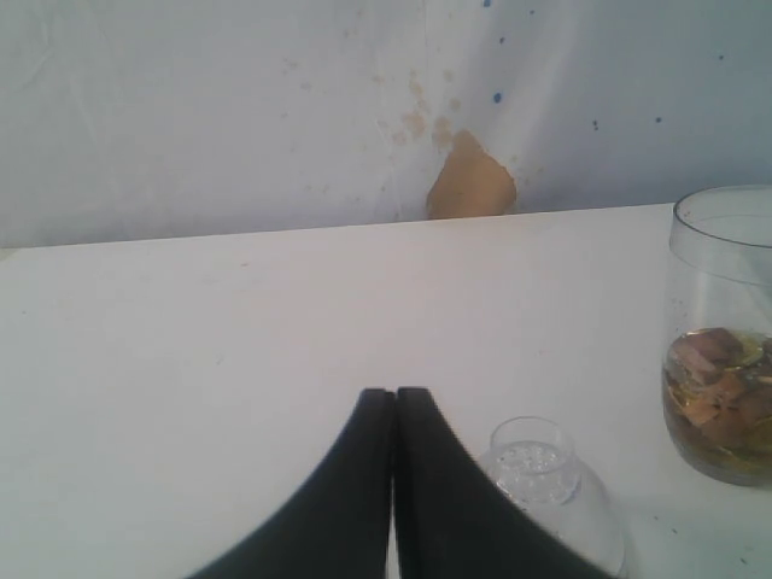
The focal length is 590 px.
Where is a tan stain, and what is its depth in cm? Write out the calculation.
Pixel: (473, 187)
Opposite edges: (466, 130), (472, 216)
Size in pixels = √((472 − 466)² + (216 − 130)²) = 86 px
Physical size ≈ 10.2 cm
Distance = focal length × physical size / size in pixels = 590 × 10.2 / 86 = 70.0 cm
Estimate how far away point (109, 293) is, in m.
0.61
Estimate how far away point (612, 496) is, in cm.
33.5
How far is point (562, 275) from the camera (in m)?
0.56
